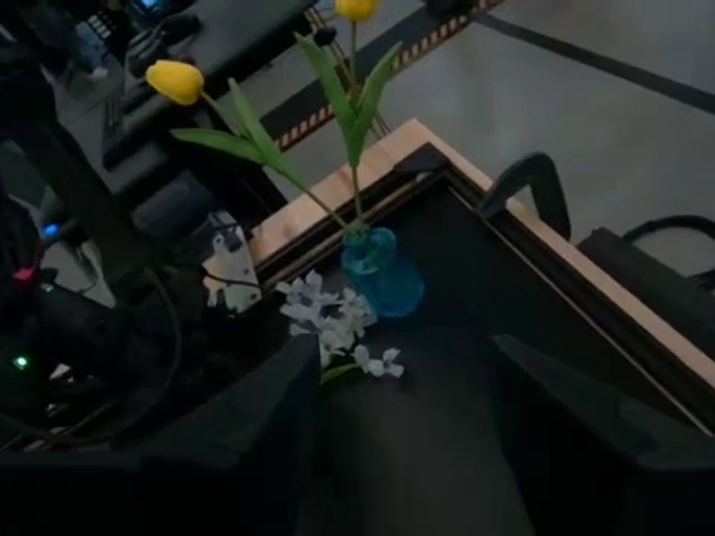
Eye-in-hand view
Point (534, 386) sits 3.2 in from the camera.
Out of point (43, 107) and point (711, 75), closest to the camera is point (43, 107).
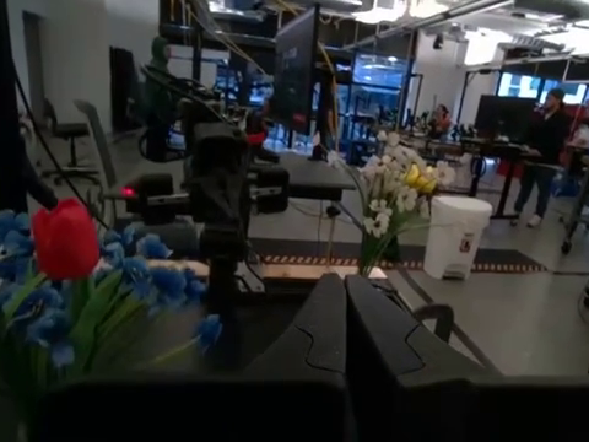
Point (48, 247) sits 8.6 in from the camera.
Out of point (582, 310) and point (206, 328), closest to the camera is point (206, 328).
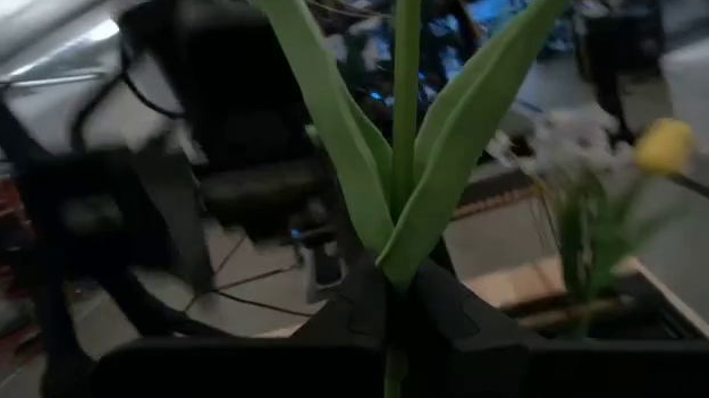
Point (309, 254) sits 58.9 in from the camera.
Out of point (69, 65) and point (608, 314), closest to the camera is point (608, 314).
